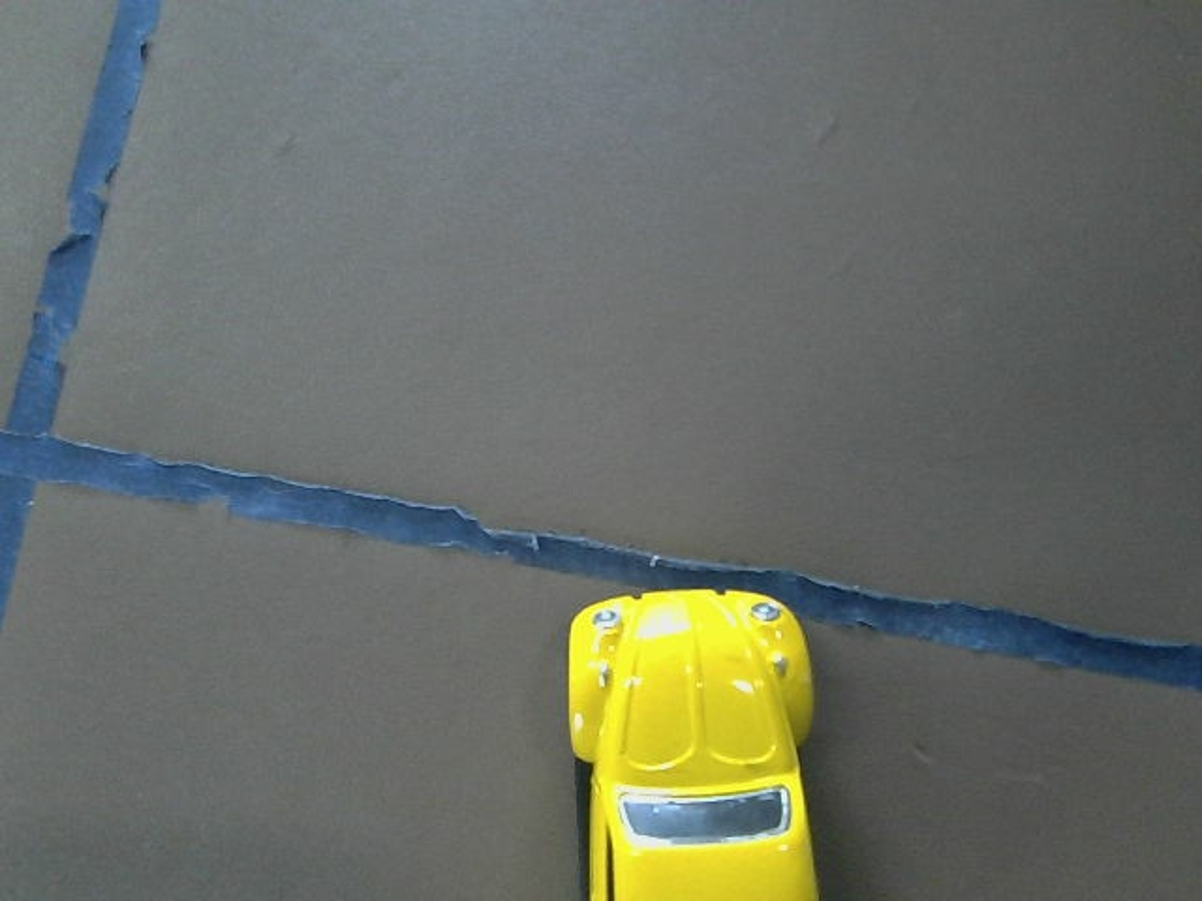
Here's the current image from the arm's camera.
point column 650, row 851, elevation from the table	3 centimeters.
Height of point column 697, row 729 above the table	3 centimeters.
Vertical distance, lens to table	19 centimeters.
